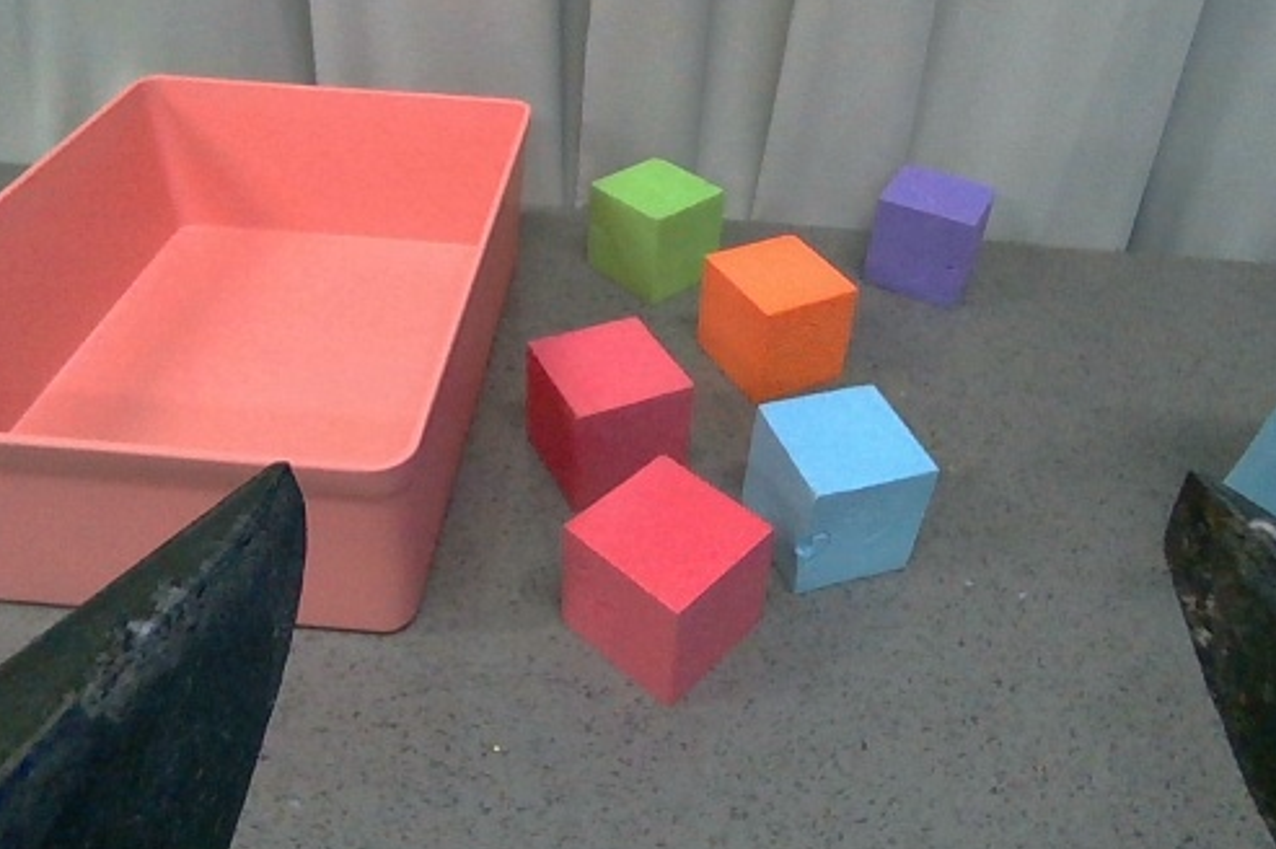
Width of the red cube at pixel (666, 557) please. In centimeters, please. Tell me briefly.
Answer:
To grasp the red cube at pixel (666, 557), the gripper must open about 8.4 centimetres.
